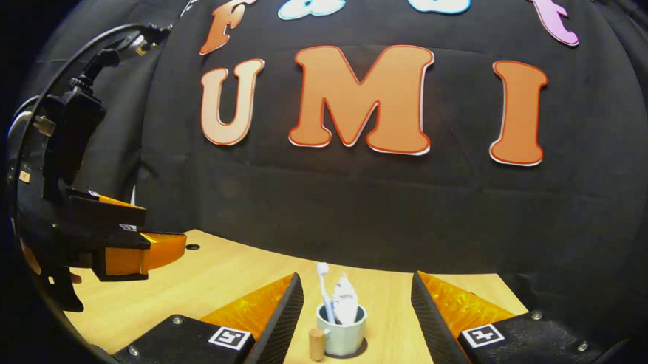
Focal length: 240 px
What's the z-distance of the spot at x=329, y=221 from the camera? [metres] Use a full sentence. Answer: Relative to the camera, the spot at x=329, y=221 sits at a depth of 0.626 m.
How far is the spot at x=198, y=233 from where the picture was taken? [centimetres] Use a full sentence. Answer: From where the picture was taken, the spot at x=198, y=233 is about 76.0 cm away.
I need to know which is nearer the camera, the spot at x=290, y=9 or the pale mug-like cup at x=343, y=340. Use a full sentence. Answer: The spot at x=290, y=9 and the pale mug-like cup at x=343, y=340 differ in depth, and the closer of them is the pale mug-like cup at x=343, y=340.
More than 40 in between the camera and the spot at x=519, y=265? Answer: No
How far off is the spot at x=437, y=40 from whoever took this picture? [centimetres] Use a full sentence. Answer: From where the picture was taken, the spot at x=437, y=40 is about 44.1 cm away.
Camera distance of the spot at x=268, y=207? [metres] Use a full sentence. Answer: The range from the camera to the spot at x=268, y=207 is 0.687 m.
